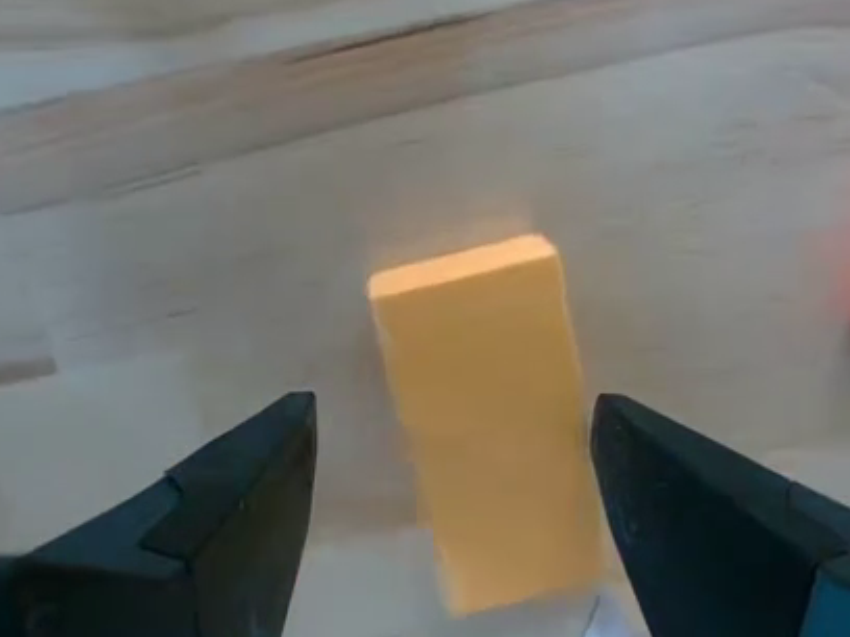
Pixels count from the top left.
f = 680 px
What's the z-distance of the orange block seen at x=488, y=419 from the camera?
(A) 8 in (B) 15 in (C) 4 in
C
